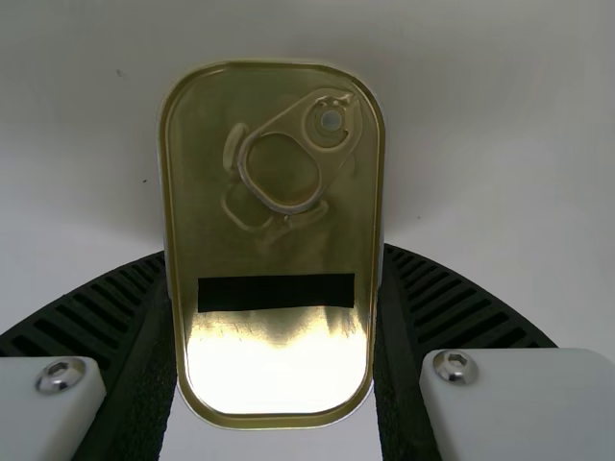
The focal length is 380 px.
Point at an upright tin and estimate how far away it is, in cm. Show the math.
Pixel: (279, 240)
Endpoints: (271, 62), (271, 428)
Size in the image = 428 - 62 = 366 px
True size: about 9.6 cm
Distance from the camera = focal length * true size / size in the image = 380 * 9.6 / 366 = 10.0 cm
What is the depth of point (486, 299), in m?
0.088
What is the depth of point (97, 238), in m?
0.145
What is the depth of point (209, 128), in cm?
8.9
